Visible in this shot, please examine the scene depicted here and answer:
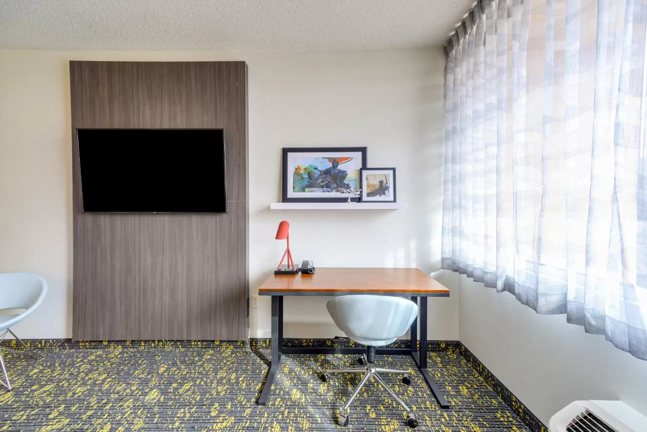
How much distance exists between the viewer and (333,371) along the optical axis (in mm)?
2096

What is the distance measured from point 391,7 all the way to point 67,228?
340 centimetres

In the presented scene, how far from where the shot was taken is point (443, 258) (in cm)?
256

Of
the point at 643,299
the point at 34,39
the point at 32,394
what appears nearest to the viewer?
the point at 643,299

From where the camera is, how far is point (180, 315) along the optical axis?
2672 millimetres

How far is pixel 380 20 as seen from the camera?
2297 millimetres

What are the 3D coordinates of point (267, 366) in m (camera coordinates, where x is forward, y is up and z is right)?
(2.41, -1.25, -0.46)

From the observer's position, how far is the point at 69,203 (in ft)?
8.91

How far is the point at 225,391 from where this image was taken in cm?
205

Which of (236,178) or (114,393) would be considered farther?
(236,178)

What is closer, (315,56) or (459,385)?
(459,385)

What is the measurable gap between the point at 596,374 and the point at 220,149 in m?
2.83

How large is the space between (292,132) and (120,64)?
1666 millimetres

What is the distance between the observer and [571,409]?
3.92ft

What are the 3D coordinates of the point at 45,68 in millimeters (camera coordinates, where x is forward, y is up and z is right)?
(2703, 1378, -2598)

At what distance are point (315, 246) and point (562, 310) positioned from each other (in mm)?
1841

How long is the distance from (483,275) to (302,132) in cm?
191

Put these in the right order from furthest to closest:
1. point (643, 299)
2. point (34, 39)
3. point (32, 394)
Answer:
point (34, 39)
point (32, 394)
point (643, 299)

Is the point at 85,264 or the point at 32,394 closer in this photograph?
the point at 32,394

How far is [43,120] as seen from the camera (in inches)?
106

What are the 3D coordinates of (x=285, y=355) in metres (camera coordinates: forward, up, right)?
(2.58, -1.24, -0.34)

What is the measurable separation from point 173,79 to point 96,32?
0.65 meters

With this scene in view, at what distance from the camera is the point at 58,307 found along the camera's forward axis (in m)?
2.72
